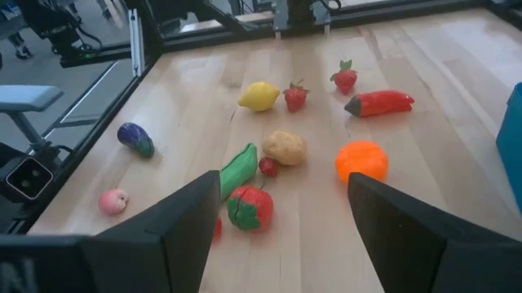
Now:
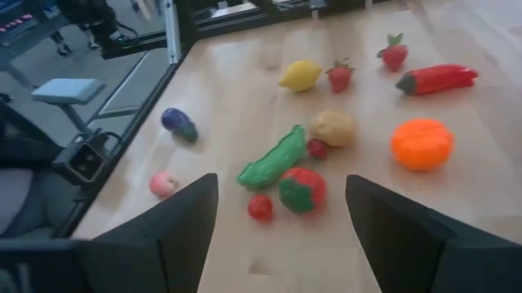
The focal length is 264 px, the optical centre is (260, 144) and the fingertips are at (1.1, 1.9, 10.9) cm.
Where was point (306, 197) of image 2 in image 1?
[253, 215]
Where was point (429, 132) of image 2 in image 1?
[367, 153]
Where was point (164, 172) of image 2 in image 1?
[116, 190]
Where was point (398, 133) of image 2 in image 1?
[341, 154]
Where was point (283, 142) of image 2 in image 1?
[235, 160]
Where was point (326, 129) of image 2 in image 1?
[278, 148]
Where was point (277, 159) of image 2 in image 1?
[228, 177]
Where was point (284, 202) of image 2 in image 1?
[232, 220]
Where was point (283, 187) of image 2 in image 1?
[231, 206]
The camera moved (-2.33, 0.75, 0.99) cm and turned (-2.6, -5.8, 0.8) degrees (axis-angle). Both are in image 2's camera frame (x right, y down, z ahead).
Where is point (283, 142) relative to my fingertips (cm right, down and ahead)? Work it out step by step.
Match in image 1: (235, 160)
Lens distortion: small
With the camera's turn undone = (235, 160) rotated by (2.6, 5.8, -0.8) degrees = (262, 148)
Disparity in x = 262 − 283 = -21 px
Pixels from centre = 262 − 260 = 2 px
Depth = (focal length × move right − pixels from centre × move ahead) / disparity = (264 × (-2.33) − 2 × 0.99) / (-21) = (-615.12 − 1.98) / (-21) = -617.1 / (-21) = 29.4 cm
Right of the camera = (x − centre x) × depth / focal length = (283 − 260) × 29.4 / 264 = 2.6 cm
Down from the camera = (y − centre y) × depth / focal length = (142 − 144) × 29.4 / 264 = -0.2 cm
Offset = (right, down, depth) − fingertips = (2.6, -0.2, 29.4) − (1.1, 1.9, 10.9) = (1.5, -2.1, 18.5) cm
Is that point where the fingertips would close? no
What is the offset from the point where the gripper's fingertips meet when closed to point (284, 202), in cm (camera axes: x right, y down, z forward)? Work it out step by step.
Match in image 1: (232, 220)
Lens distortion: small
With the camera's turn undone = (232, 220) rotated by (2.6, 5.8, -0.8) degrees = (260, 207)
Disparity in x = 260 − 284 = -24 px
Pixels from centre = 260 − 260 = 0 px
Depth = (focal length × move right − pixels from centre × move ahead) / disparity = (264 × (-2.33) − 0 × 0.99) / (-24) = (-615.12 − 0) / (-24) = -615.12 / (-24) = 25.6 cm
Right of the camera = (x − centre x) × depth / focal length = (284 − 260) × 25.6 / 264 = 2.3 cm
Down from the camera = (y − centre y) × depth / focal length = (202 − 144) × 25.6 / 264 = 5.6 cm
Offset = (right, down, depth) − fingertips = (2.3, 5.6, 25.6) − (1.1, 1.9, 10.9) = (1.2, 3.7, 14.7) cm
Is that point where the fingertips would close? no
